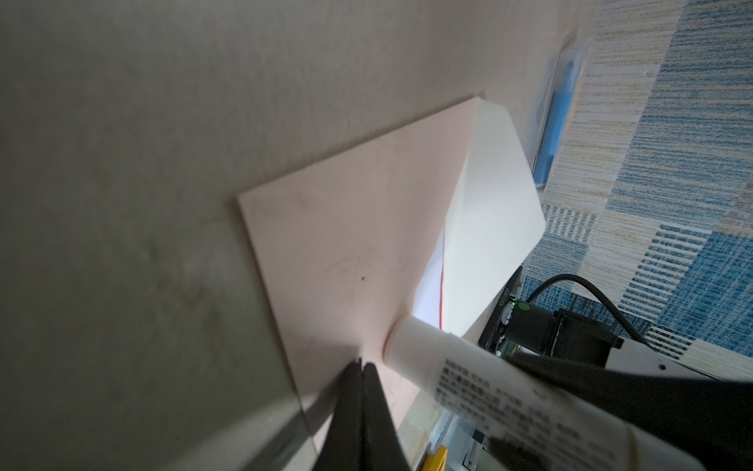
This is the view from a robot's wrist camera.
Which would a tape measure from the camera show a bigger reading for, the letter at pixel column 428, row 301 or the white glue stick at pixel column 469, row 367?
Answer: The letter
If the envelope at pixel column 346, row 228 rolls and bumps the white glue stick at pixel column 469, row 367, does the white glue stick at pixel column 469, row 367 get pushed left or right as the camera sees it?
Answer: Right
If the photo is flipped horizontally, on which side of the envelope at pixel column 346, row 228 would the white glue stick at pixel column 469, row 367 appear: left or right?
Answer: Left
